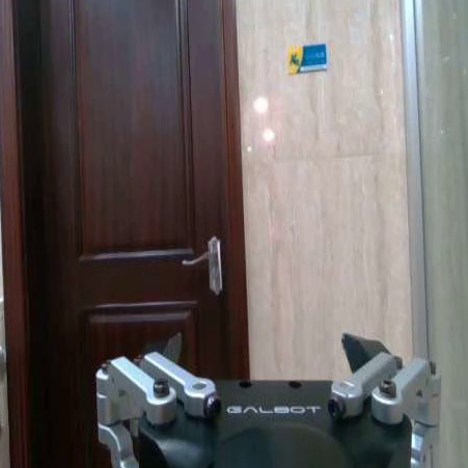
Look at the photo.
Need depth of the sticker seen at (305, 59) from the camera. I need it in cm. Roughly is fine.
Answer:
105 centimetres.
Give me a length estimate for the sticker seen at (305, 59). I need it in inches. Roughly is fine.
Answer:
5 inches.
